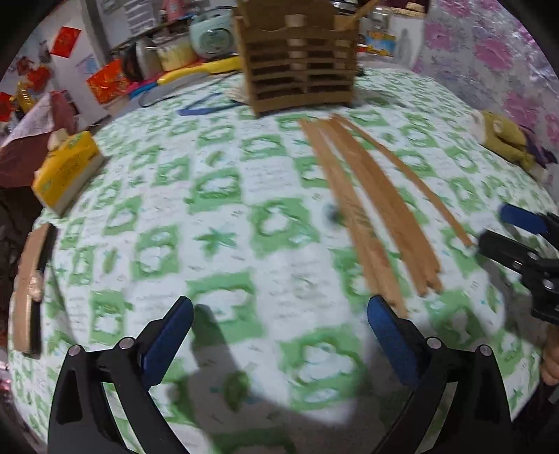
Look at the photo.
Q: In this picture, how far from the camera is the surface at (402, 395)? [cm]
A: Close to 7.9 centimeters.
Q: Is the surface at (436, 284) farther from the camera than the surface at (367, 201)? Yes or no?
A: No
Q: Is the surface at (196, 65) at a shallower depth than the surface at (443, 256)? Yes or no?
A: No
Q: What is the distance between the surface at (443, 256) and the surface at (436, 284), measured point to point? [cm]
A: Around 2.7 centimeters, point to point.
